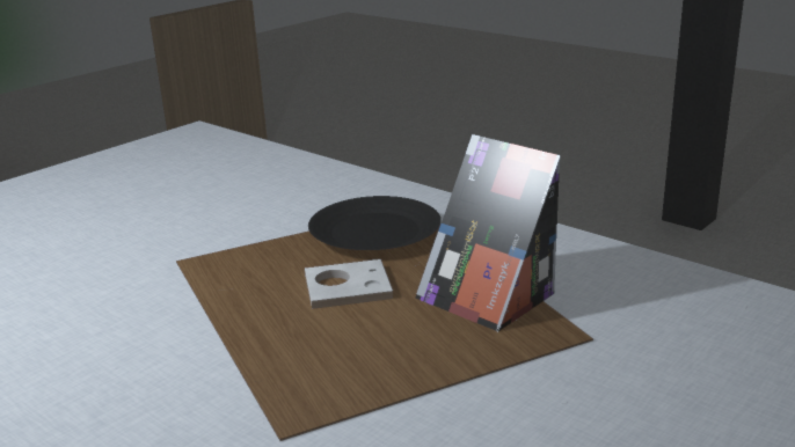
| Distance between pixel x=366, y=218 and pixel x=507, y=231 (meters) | 0.256 |
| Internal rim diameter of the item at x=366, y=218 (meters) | 0.147 |
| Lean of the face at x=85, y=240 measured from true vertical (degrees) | 90 |
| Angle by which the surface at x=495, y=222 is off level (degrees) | 58 |
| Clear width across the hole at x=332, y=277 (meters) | 0.035 |
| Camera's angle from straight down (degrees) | 66 |
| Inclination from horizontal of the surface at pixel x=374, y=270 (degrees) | 0 |
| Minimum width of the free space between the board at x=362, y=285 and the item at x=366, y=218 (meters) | 0.012 |
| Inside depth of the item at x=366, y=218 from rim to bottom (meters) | 0.011 |
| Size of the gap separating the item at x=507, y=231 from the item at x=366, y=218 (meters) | 0.060 |
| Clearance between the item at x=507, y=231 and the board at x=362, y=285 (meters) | 0.021 |
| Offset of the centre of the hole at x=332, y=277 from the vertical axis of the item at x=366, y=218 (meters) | 0.128 |
